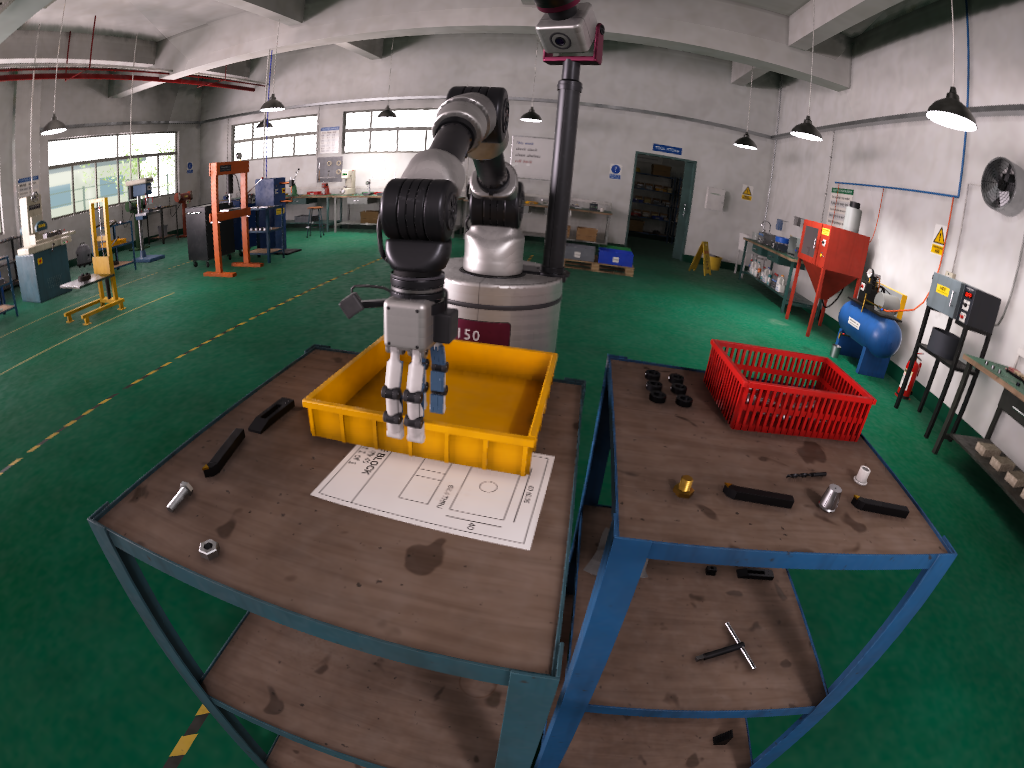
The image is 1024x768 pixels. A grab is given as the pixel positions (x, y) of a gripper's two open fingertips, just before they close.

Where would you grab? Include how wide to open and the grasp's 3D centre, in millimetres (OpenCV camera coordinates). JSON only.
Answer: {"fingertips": [[251, 417], [283, 425]], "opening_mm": 73, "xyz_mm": [-413, 63, 735]}

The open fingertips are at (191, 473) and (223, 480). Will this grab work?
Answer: No

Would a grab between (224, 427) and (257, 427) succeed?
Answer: No

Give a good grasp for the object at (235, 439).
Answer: [[210, 454], [244, 454]]

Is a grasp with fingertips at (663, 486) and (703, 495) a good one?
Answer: Yes

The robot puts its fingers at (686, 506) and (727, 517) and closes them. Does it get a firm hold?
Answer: No

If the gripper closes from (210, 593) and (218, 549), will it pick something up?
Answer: No

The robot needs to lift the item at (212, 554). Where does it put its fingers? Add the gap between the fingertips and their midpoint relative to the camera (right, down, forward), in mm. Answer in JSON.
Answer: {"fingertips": [[193, 558], [229, 545]], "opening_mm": 48, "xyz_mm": [-352, 197, 462]}

